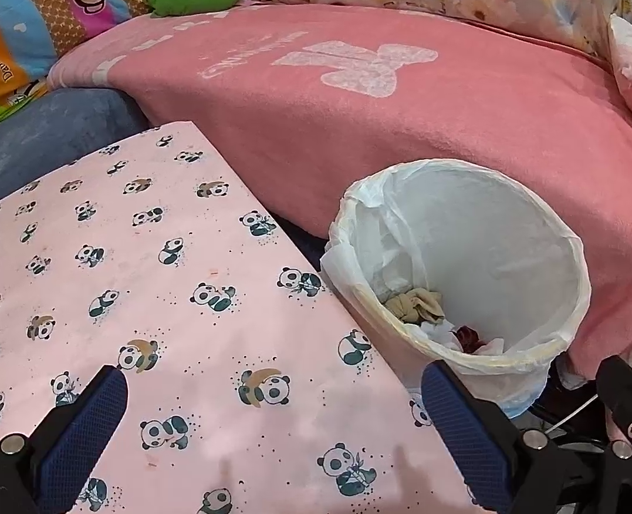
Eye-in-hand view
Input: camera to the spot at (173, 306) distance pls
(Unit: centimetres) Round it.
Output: That's 27 cm.
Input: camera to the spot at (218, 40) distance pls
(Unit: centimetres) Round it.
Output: That's 66 cm.
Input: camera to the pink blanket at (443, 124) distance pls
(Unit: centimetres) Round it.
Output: That's 38 cm.
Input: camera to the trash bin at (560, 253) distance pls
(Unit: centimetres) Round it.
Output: That's 31 cm.
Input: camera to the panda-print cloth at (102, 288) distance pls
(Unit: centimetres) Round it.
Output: That's 28 cm.
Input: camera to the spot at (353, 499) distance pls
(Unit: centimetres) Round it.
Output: That's 18 cm.
